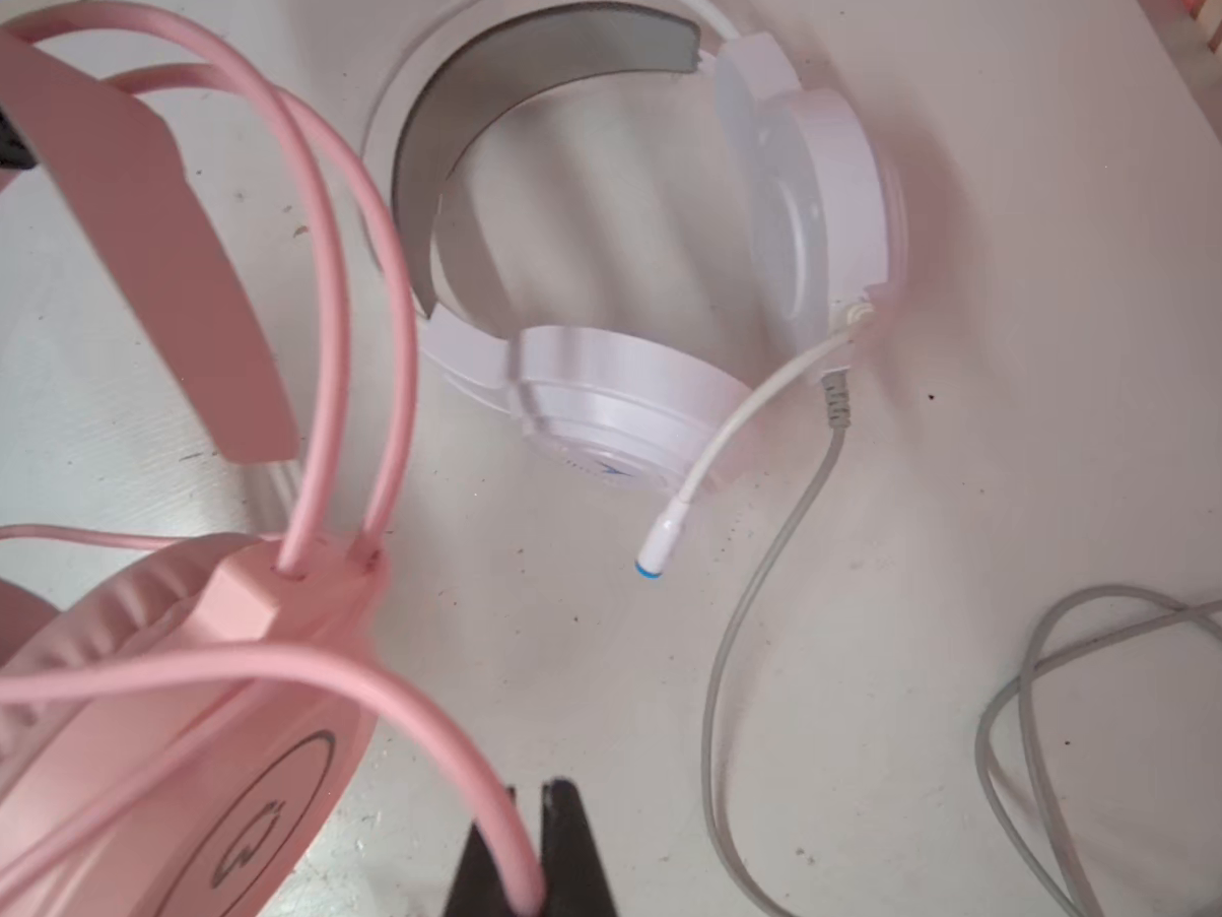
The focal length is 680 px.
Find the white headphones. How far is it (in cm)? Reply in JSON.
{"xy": [607, 397], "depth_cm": 21.1}
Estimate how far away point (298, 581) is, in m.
0.138
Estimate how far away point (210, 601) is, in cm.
13.2
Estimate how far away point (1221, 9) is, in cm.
32.9
